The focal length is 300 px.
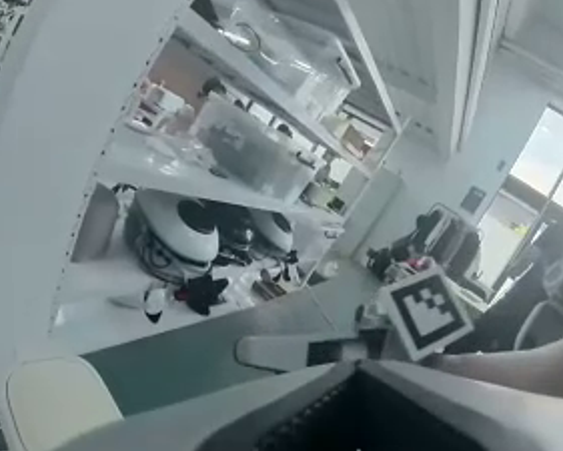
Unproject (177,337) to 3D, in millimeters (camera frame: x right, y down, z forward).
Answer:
(-462, 483, 1286)

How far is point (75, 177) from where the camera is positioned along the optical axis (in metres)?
0.597

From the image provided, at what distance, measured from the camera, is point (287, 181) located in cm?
139.9

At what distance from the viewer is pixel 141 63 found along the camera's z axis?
1.862ft

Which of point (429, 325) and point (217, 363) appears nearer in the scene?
point (429, 325)

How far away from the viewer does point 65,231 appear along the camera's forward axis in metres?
0.642

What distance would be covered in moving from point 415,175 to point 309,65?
3.496 m

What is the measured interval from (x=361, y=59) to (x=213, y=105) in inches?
29.44

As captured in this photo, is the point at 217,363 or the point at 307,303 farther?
the point at 307,303

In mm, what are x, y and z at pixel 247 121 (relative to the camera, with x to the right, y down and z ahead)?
(-169, -487, 1397)

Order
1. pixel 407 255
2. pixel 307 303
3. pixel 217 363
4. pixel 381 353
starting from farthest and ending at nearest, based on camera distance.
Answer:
pixel 407 255 → pixel 307 303 → pixel 217 363 → pixel 381 353

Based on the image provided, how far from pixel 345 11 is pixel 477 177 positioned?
384.4cm

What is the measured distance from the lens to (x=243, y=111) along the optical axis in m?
1.408

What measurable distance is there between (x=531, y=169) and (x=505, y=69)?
1.632 m

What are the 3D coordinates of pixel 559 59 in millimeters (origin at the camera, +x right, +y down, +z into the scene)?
(3825, -2424, 2814)

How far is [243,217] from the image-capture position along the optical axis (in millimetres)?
1520

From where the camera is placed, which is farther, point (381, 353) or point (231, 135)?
point (231, 135)

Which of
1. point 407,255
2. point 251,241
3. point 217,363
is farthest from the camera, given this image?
point 407,255

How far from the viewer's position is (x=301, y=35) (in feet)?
3.503

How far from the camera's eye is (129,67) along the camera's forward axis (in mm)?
553

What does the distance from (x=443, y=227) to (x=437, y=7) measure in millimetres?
2796

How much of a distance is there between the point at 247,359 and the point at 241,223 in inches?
50.44

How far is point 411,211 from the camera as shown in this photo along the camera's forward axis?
4.096 m
